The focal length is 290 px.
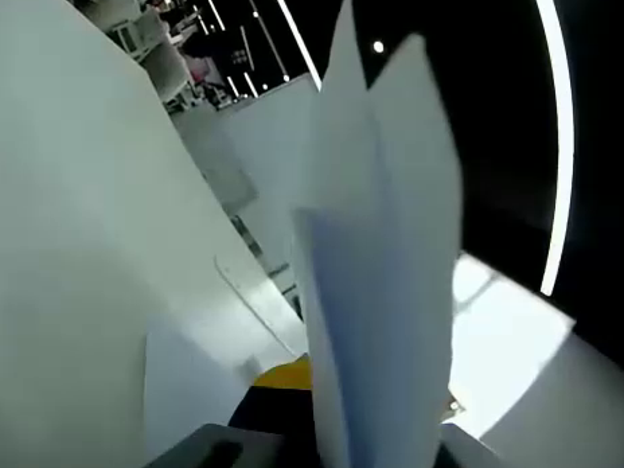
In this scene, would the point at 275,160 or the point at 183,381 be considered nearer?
the point at 183,381

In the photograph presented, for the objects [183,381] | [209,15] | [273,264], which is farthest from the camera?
[209,15]

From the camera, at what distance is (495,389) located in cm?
187.0

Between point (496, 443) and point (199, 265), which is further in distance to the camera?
point (496, 443)

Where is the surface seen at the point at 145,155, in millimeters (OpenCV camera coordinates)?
(-244, -113, 353)

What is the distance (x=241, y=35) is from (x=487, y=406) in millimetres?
4164

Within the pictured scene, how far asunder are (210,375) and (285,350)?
1.178 ft

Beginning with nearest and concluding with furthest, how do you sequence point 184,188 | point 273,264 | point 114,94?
point 114,94, point 184,188, point 273,264

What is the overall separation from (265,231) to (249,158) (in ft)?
1.368

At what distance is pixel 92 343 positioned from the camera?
9.5cm

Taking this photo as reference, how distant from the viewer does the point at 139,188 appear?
0.271 metres

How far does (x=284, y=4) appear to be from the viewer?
10.129 feet

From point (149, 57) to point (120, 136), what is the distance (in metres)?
1.895

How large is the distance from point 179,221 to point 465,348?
2.845 meters

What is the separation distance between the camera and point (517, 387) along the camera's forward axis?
1763 mm

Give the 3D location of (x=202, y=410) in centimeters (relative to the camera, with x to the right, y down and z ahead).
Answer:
(-7.2, 11.4, 14.8)

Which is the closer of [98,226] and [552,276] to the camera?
[98,226]

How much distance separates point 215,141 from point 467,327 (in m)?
2.809

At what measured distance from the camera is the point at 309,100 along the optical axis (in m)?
1.219

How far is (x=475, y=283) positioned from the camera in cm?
289.4

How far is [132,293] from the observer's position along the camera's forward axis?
0.160 metres

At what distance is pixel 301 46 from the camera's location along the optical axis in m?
3.539

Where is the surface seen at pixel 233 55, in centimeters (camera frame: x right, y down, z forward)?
(-80.8, -177.6, 236.6)
